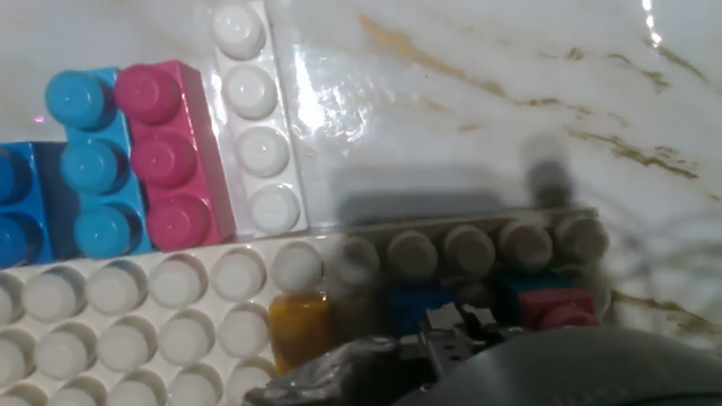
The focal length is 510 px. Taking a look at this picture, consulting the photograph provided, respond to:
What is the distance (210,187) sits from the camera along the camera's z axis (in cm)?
26.8

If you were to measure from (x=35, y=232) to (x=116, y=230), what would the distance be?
0.156ft

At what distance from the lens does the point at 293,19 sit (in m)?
0.295

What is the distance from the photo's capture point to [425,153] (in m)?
0.309

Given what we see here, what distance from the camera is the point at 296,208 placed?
277mm

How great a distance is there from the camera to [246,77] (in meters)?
0.260

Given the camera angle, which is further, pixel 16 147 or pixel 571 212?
pixel 571 212

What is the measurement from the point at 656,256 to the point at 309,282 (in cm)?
22.0

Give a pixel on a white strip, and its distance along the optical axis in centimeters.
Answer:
[254,118], 27.3 centimeters

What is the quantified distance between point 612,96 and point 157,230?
0.270m

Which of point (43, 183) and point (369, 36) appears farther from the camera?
point (369, 36)

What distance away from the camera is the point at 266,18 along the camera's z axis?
0.276 meters

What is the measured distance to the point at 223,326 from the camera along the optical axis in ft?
0.903

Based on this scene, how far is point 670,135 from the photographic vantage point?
317mm

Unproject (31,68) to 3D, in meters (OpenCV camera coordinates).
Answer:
(-0.190, -0.078, 0.288)

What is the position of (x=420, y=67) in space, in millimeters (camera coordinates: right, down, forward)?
(31, -82, 302)

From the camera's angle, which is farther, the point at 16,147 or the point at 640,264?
the point at 640,264

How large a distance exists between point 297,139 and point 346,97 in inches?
1.51
